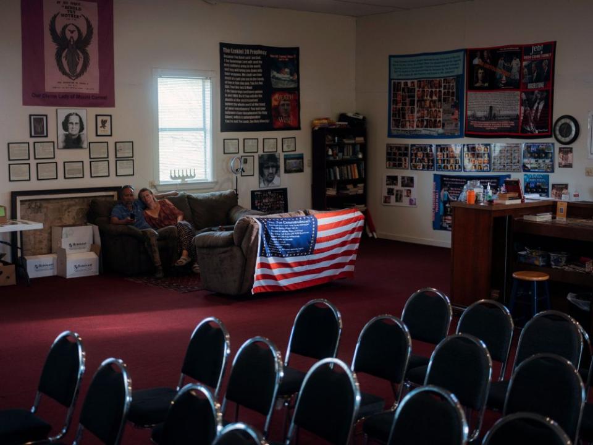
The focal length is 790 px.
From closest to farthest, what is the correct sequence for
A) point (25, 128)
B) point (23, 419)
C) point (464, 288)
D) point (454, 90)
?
point (23, 419) → point (464, 288) → point (25, 128) → point (454, 90)

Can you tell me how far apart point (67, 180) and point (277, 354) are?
7134 millimetres

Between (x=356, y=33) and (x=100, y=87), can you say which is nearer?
(x=100, y=87)

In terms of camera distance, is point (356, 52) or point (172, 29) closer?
point (172, 29)

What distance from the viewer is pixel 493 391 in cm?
441

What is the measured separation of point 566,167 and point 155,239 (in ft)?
18.1

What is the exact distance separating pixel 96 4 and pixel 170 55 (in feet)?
4.11

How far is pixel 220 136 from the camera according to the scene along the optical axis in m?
11.8

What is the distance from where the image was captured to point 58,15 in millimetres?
10078

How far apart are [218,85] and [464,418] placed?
928 centimetres

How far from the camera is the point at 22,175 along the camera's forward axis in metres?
9.92

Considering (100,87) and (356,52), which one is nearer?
(100,87)

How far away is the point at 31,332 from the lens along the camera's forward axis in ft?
23.9

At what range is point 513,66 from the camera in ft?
36.3

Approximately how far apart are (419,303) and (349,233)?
394 cm

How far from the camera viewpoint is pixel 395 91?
1276 cm

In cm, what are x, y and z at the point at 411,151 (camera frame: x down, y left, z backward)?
(-114, -184, -1262)

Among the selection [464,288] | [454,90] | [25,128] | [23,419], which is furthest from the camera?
[454,90]

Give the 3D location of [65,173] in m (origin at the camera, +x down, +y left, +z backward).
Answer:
(-0.63, 3.02, -10.29)

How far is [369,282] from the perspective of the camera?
378 inches

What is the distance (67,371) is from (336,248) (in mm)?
5416

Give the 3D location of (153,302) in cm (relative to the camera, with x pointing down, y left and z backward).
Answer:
(87, 155, -855)

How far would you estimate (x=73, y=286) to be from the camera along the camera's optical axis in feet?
30.8
